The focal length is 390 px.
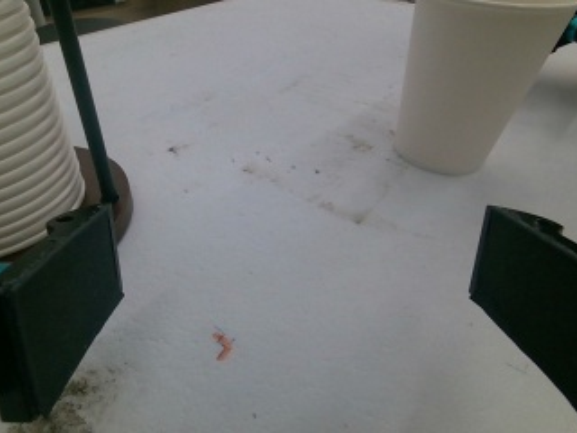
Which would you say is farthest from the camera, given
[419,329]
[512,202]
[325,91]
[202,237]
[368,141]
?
[325,91]

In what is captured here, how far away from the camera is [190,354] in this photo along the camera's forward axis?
0.13 metres

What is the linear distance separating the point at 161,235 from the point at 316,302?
7.5 centimetres

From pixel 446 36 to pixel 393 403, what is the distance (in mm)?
158

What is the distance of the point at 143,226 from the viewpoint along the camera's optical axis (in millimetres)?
176

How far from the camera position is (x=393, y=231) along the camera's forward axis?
0.616 ft

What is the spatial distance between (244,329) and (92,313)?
0.07 meters

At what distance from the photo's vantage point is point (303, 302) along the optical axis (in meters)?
0.15

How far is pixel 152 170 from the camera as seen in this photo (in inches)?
8.35

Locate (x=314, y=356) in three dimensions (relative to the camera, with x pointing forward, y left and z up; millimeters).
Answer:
(134, -9, -47)

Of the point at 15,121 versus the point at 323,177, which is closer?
the point at 15,121

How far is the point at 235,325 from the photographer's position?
5.51 inches

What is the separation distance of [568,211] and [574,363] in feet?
0.55

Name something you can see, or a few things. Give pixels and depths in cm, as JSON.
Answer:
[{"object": "cup", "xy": [473, 80], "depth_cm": 19.1}]

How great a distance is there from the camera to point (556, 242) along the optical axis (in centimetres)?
7.9

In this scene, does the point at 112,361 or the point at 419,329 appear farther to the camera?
the point at 419,329

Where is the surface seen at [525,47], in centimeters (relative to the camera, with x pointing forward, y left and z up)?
(17.7, -10.3, 7.4)

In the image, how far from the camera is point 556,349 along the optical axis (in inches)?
3.09
